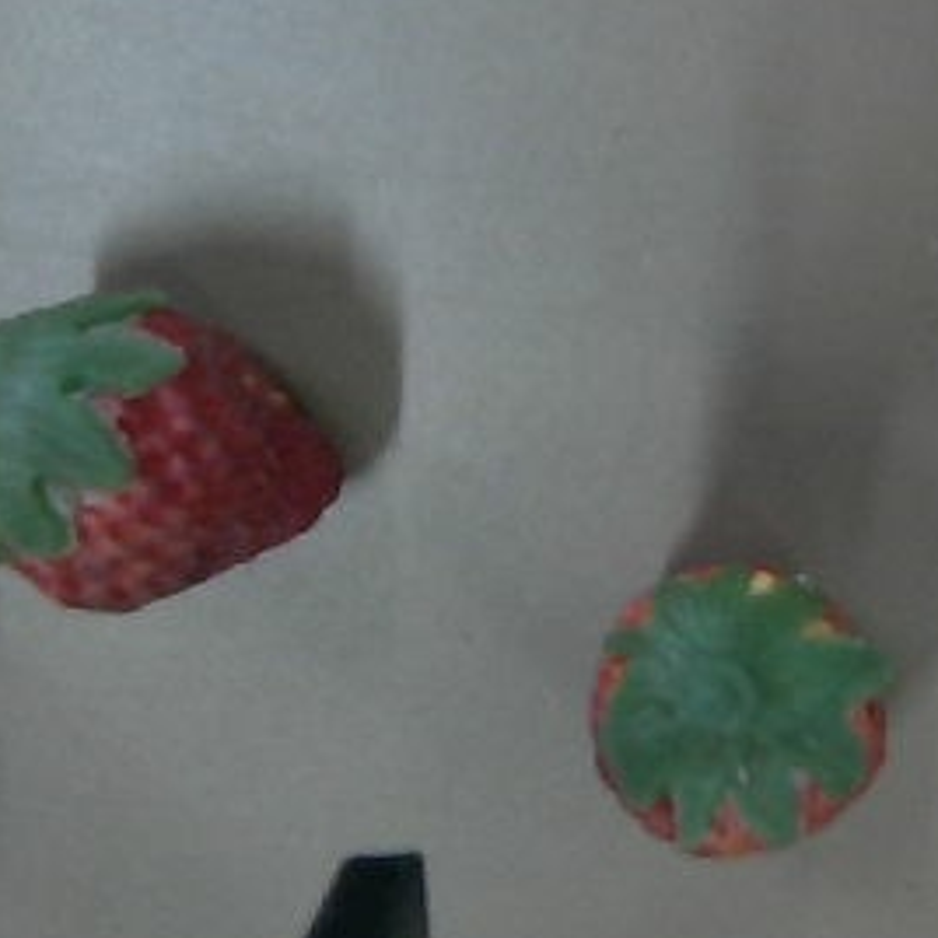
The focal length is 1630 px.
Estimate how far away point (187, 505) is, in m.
0.155
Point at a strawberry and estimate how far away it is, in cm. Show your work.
Pixel: (124, 460)
Edge pixels: (60, 305), (191, 587)
Size in the image = sqrt((191 - 60)^2 + (587 - 305)^2) = 311 px
Physical size ≈ 3.0 cm
Distance = focal length * physical size / size in the image = 1630 * 3.0 / 311 = 15.7 cm
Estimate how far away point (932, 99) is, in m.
0.161
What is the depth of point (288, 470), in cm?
16.6
